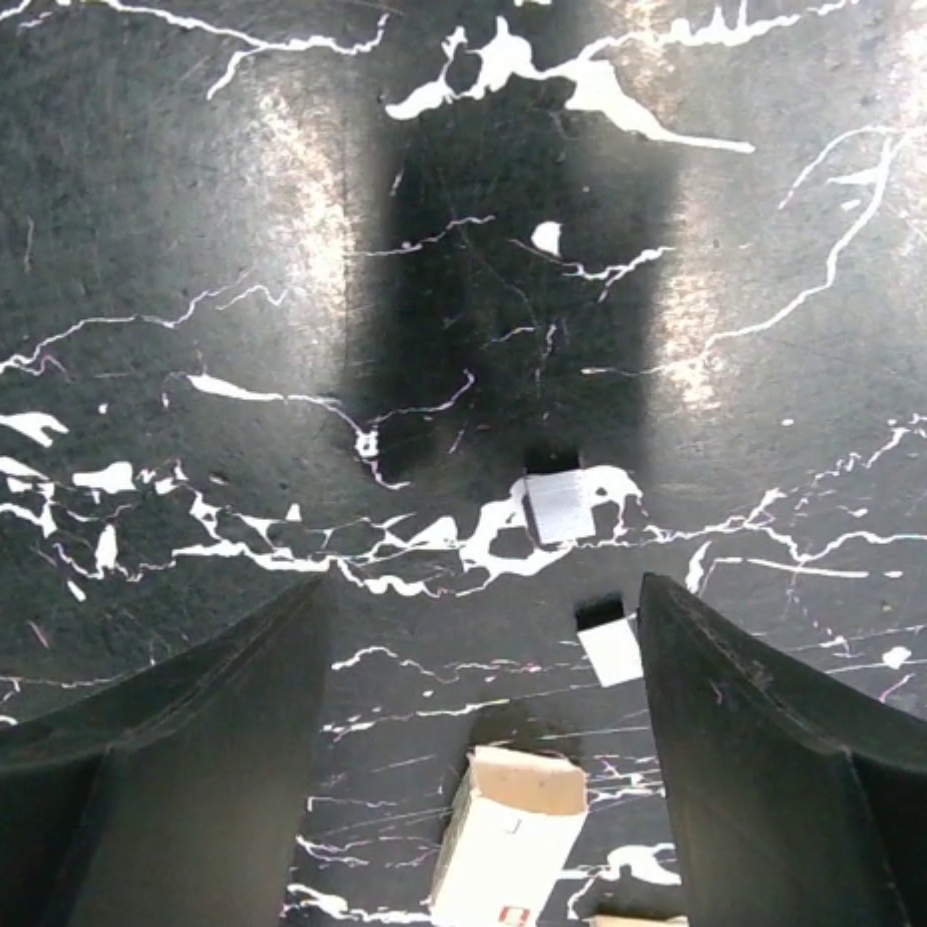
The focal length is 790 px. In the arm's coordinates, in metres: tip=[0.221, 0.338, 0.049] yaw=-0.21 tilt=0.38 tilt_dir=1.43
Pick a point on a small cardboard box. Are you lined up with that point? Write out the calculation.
Small cardboard box: at (508, 840)
Spot straight below the gripper: (489, 509)
Offset right in the picture ≈ 0.006 m
Offset up in the picture ≈ -0.091 m
Picture right, in the arm's axes = (cos(yaw), sin(yaw)) = (cos(-0.21), sin(-0.21)) = (0.978, -0.208)
Picture up, in the arm's axes = (-sin(yaw), cos(yaw)) = (0.208, 0.978)
Move = offset right × picture right + offset up × picture up = 0.006 × (0.978, -0.208) + (-0.091) × (0.208, 0.978) = (-0.013, -0.090) m
Goal = tip + move = (0.221, 0.338) + (-0.013, -0.090) = (0.208, 0.248) m
Distance to move = √((-0.013)² + (-0.090)²) = 0.091 m
Lined up (within 0.02 m)? 0.091 ≥ 0.02, so no
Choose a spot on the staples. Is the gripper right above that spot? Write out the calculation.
Staples: at (558, 504)
Spot straight below the gripper: (489, 509)
Offset right in the picture ≈ 0.015 m
Offset up in the picture ≈ 0.006 m
Picture right, in the arm's axes = (cos(yaw), sin(yaw)) = (cos(-0.21), sin(-0.21)) = (0.978, -0.208)
Picture up, in the arm's axes = (-sin(yaw), cos(yaw)) = (0.208, 0.978)
Move = offset right × picture right + offset up × picture up = 0.015 × (0.978, -0.208) + 0.006 × (0.208, 0.978) = (0.016, 0.003) m
Goal = tip + move = (0.221, 0.338) + (0.016, 0.003) = (0.237, 0.341) m
Distance to move = √(0.016² + 0.003²) = 0.016 m
Lined up (within 0.02 m)? 0.016 < 0.02, so yes
